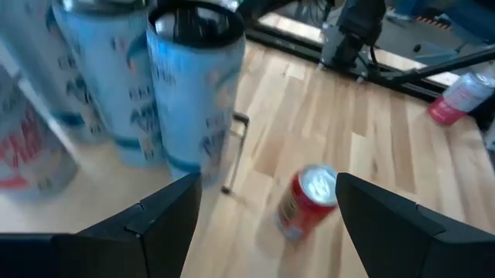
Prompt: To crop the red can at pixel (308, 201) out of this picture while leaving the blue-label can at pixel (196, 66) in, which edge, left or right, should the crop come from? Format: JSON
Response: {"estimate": "right"}

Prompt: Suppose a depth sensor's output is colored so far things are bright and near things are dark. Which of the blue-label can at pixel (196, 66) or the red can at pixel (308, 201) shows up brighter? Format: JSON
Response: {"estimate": "the red can"}

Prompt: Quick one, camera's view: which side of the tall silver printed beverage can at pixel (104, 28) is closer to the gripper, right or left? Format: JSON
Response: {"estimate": "right"}

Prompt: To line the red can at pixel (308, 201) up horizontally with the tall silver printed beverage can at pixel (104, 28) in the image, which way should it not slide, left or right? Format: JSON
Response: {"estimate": "right"}

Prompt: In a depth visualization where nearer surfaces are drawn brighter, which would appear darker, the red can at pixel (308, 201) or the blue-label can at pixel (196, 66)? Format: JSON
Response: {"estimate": "the red can"}

